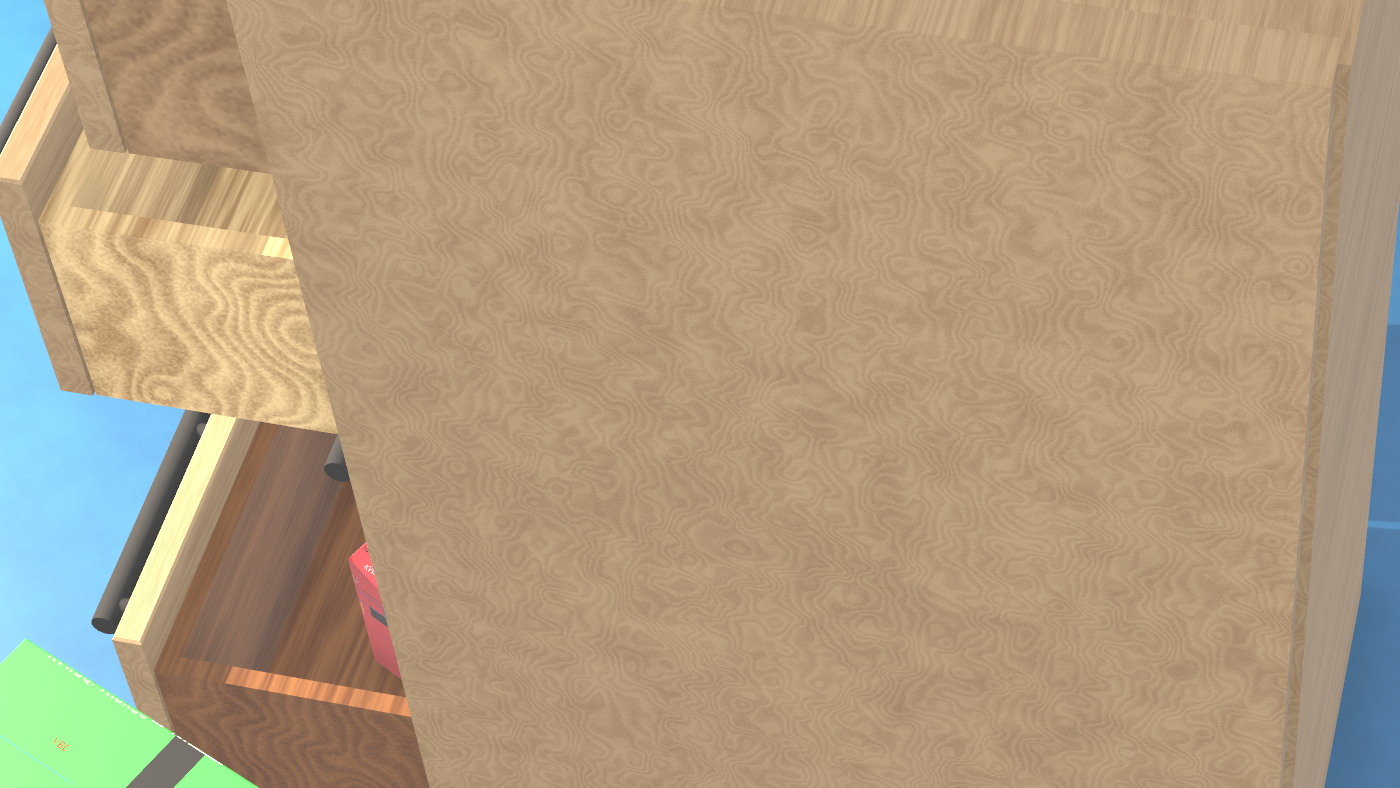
Find the depth of the spot at (188, 557). (in feet)
Answer: 4.6 feet.
Compared to the spot at (1093, 741), how much farther from the lens is the spot at (226, 747) in feet?
Answer: 0.7 feet.
From where this photo was taken, how far away is the spot at (234, 342) in feet?
Answer: 3.9 feet.
The spot at (780, 697) closer than the spot at (1166, 409)? Yes or no?
Answer: No.
what is distance of the spot at (1280, 578) to the camera
(in feet)
Answer: 3.6 feet.
What's the straight distance from the spot at (226, 747) over to the spot at (780, 697) in feet?
Answer: 0.9 feet.
